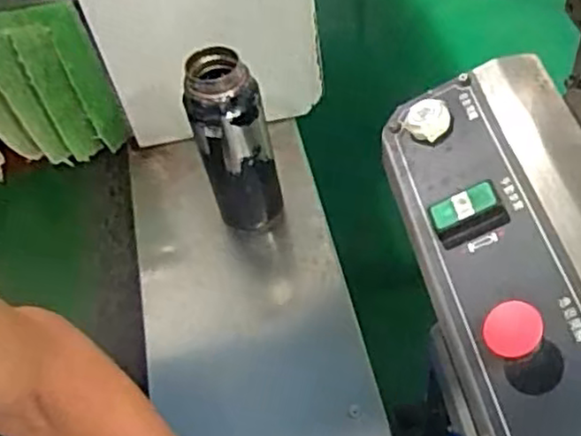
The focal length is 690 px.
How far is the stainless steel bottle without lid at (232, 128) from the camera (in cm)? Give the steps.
Endpoints: (210, 46), (255, 230)
Real span ≈ 22.0 cm
Span in the image = √((255 − 210)² + (230 − 46)²) = 189 px
Depth = focal length × real span / span in the image = 690 × 22.0 / 189 = 80.3 cm
